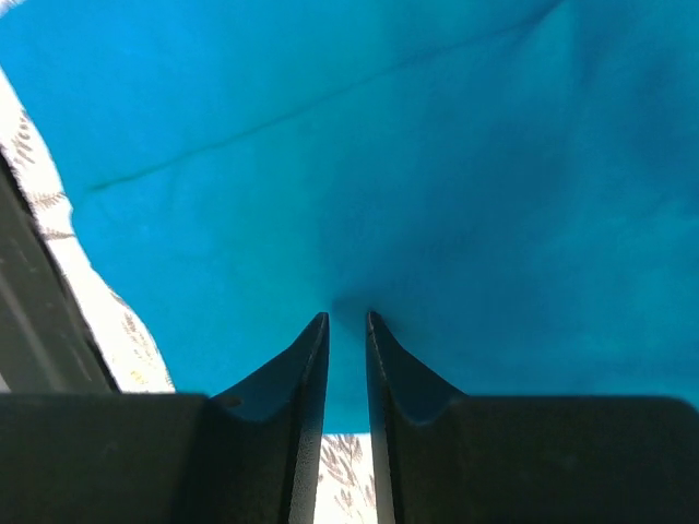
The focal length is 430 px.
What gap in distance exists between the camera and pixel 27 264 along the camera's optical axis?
24.3 cm

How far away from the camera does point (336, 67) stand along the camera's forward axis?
0.12 m

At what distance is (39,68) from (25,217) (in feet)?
0.29

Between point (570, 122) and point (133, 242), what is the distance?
178 mm

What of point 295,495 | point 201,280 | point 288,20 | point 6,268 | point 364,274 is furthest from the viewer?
point 6,268

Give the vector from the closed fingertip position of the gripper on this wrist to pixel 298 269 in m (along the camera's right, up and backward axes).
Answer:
(-0.017, 0.018, -0.009)

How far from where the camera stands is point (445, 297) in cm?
14.0

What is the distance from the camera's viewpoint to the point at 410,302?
0.475ft

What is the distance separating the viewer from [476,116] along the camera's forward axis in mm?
113

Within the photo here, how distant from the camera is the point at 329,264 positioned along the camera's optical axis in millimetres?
151

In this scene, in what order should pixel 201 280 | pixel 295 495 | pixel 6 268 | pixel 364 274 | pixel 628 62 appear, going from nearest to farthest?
pixel 295 495 < pixel 628 62 < pixel 364 274 < pixel 201 280 < pixel 6 268

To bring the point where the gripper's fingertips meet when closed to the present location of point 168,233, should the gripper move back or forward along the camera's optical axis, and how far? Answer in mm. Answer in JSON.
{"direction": "forward", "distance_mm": 33}

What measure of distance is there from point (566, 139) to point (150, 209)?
158 millimetres

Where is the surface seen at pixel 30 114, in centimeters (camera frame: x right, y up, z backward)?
(-13.9, 6.6, -18.4)

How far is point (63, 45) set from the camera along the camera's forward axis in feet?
0.54

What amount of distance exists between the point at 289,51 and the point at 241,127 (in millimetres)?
31

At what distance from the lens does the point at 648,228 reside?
0.11 meters

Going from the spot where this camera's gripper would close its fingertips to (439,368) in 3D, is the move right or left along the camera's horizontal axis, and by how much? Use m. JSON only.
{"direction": "right", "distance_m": 0.033}

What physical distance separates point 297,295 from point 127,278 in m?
0.10

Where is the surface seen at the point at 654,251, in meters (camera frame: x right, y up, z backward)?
(0.079, 0.004, -0.109)

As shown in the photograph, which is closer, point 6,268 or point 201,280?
point 201,280

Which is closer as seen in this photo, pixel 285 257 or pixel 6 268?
pixel 285 257

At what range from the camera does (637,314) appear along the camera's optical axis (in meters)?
0.12

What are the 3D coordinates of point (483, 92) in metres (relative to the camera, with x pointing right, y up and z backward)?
(0.034, 0.045, -0.109)

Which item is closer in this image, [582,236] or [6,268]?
[582,236]

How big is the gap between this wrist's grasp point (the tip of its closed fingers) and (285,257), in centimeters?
3.3

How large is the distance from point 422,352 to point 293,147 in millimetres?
82
